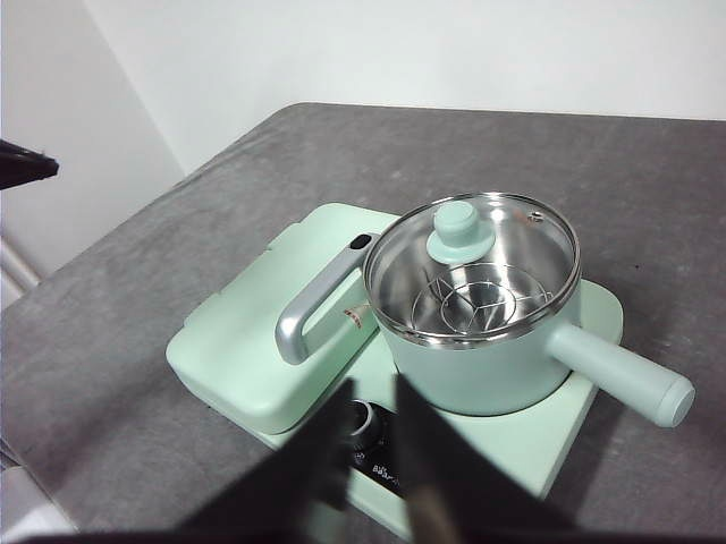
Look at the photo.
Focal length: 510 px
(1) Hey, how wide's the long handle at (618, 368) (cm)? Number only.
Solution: 2.8
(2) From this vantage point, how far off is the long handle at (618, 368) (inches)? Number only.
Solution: 12.1
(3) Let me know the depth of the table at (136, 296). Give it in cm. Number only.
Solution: 72.4
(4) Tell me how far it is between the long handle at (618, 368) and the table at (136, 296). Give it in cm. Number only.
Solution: 63.6
